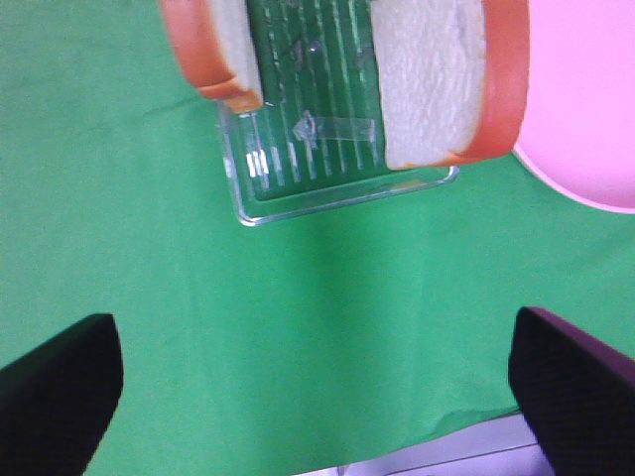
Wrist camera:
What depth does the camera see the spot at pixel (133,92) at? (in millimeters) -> 319 millimeters.
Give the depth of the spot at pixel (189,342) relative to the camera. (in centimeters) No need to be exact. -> 34 centimeters.
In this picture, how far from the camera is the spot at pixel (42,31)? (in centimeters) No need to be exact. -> 31 centimeters.
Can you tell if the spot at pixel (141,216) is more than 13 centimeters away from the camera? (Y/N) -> Y.
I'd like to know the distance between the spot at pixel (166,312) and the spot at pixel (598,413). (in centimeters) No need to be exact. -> 30 centimeters.
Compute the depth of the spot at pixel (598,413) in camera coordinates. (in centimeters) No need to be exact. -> 9 centimeters.
